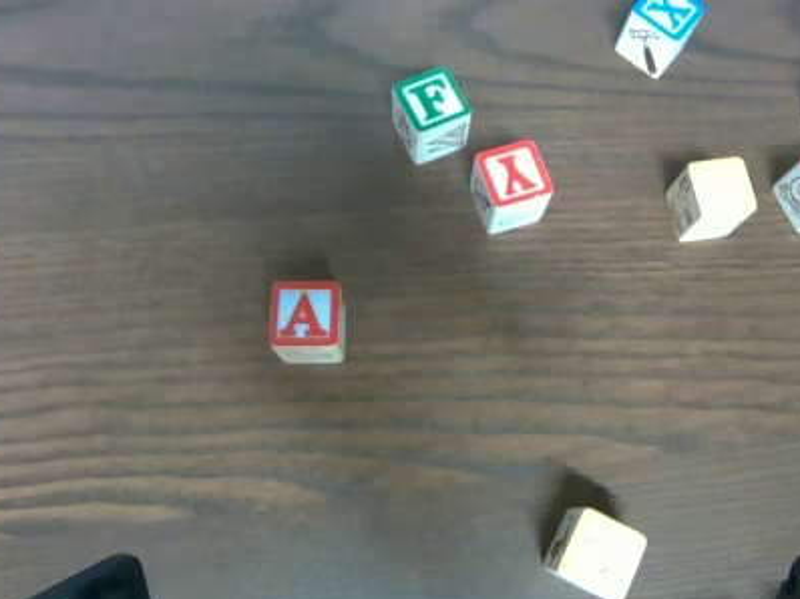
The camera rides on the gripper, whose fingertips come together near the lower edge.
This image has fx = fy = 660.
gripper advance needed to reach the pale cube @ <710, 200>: 24.8 centimeters
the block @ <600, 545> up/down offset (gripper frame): down: 11.7 centimeters
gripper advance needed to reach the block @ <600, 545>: 14.1 centimeters
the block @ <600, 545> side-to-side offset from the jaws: right: 5.9 centimeters
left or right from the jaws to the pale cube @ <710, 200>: right
